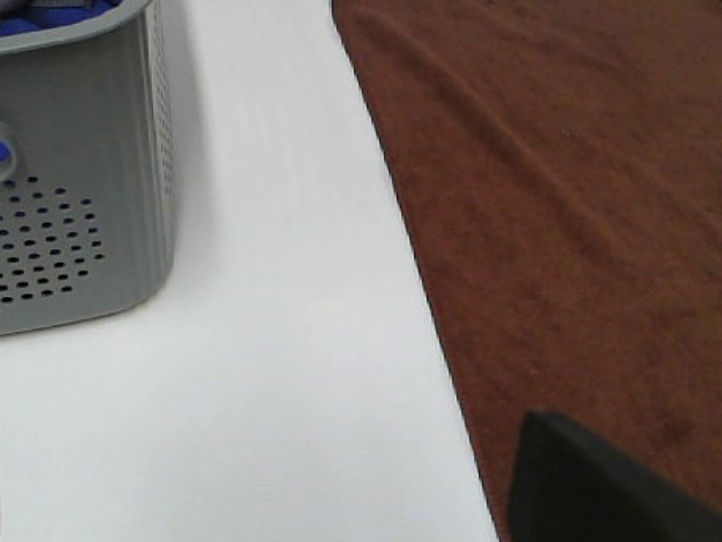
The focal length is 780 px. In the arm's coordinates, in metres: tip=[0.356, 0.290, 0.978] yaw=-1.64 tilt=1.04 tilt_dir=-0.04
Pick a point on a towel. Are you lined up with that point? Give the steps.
Towel: at (572, 190)
Spot straight below the gripper: below the picture
Offset right in the picture ~ 0.204 m
Offset up in the picture ~ 0.309 m
Picture right, in the arm's axes = (cos(yaw), sin(yaw)) = (cos(-1.64), sin(-1.64)) = (-0.069, -0.998)
Picture up, in the arm's axes = (-sin(yaw), cos(yaw)) = (0.998, -0.069)
Move = offset right * picture right + offset up * picture up = 0.204 * (-0.069, -0.998) + 0.309 * (0.998, -0.069) = (0.294, -0.225) m
Goal = tip + move = (0.356, 0.290) + (0.294, -0.225) = (0.650, 0.065) m
Length of the move = sqrt(0.294**2 + (-0.225)**2) = 0.370 m
Lined up (within 0.02 m)? 0.370 >= 0.02, so no
